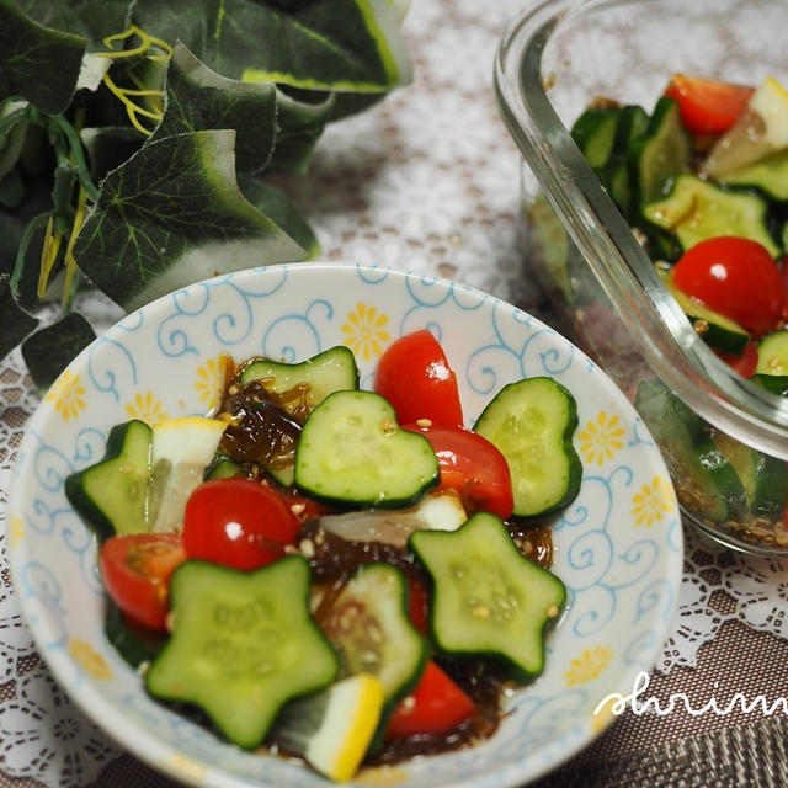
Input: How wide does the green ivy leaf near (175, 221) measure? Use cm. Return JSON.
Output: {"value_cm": 4.1}
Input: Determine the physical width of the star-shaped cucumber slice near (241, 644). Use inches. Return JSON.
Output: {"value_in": 1.3}
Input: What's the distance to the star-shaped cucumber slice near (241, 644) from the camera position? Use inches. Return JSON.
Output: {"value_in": 10.9}
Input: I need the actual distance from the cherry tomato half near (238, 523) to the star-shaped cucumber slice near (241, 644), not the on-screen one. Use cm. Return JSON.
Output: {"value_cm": 2.6}
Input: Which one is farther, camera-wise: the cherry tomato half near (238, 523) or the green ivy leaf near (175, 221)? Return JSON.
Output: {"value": "green ivy leaf"}
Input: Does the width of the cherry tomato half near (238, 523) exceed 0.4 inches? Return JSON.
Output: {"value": true}
